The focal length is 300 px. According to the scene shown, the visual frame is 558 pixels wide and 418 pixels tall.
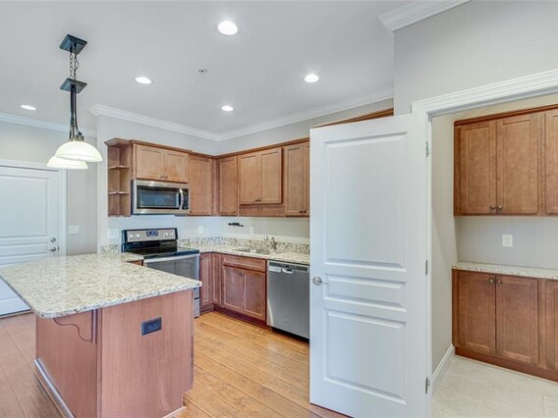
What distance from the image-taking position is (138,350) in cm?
194

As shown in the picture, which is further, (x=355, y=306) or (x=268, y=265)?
(x=268, y=265)

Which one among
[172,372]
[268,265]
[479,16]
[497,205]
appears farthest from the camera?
[268,265]

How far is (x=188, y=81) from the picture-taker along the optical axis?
3091 millimetres

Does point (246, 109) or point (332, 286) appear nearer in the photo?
point (332, 286)

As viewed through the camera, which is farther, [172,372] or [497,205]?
[497,205]

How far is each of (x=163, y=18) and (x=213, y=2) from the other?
1.34 ft

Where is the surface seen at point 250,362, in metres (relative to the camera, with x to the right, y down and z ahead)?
(-0.28, 1.50, 2.91)

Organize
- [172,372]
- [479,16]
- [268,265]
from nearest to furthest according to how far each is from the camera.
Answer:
[479,16] < [172,372] < [268,265]

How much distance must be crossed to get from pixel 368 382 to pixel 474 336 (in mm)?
1545

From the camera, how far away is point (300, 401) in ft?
7.55

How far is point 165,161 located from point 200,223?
1300 millimetres

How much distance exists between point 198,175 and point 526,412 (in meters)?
4.45

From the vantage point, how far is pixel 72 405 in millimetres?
2106

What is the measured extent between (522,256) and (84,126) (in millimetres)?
5972

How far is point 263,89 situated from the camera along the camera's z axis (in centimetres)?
330

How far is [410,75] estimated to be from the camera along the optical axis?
6.44 ft

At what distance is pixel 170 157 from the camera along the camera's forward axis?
4.21 meters

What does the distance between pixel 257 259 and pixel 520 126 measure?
10.1 ft

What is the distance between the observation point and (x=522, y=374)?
266 cm

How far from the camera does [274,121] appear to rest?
174 inches

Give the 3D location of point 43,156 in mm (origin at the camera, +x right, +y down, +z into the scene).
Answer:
(-3525, -790, 4497)

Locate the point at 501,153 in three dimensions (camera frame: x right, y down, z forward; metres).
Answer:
(2.15, -0.54, 2.85)
